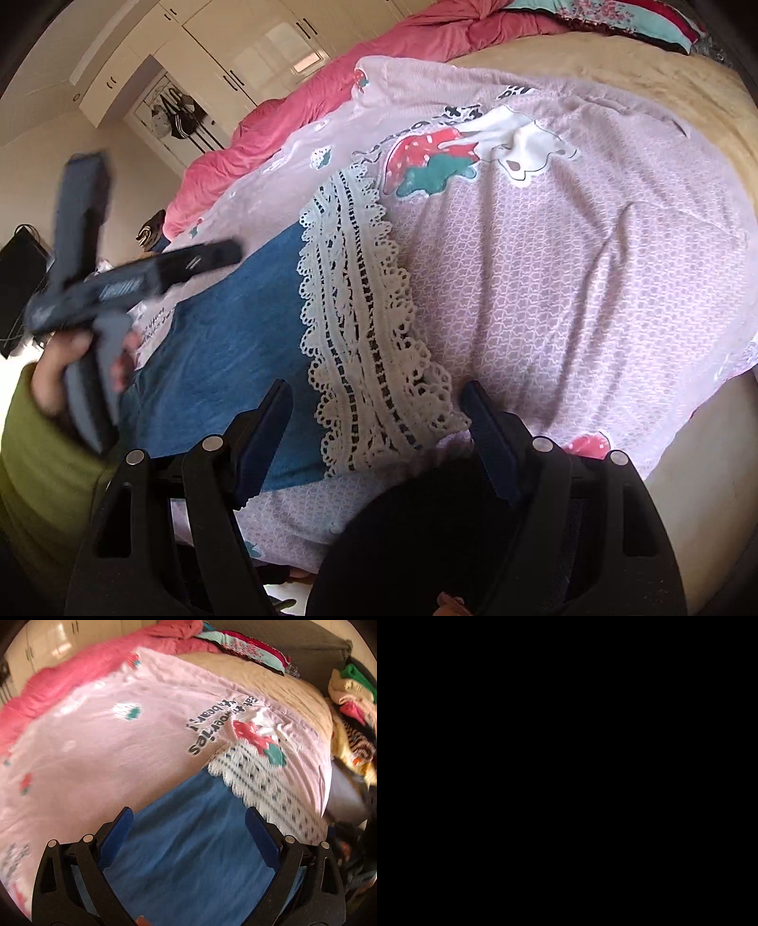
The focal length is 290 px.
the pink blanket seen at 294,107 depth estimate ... 67.7 centimeters
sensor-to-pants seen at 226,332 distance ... 20.6 centimeters
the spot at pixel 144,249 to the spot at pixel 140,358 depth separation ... 147.6 centimeters
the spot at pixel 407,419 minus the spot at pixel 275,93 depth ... -188.3 centimeters
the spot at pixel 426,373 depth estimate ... 11.2 centimeters
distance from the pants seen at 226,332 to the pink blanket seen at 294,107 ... 78.4 centimeters
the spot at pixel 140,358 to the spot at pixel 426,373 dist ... 54.6 centimeters
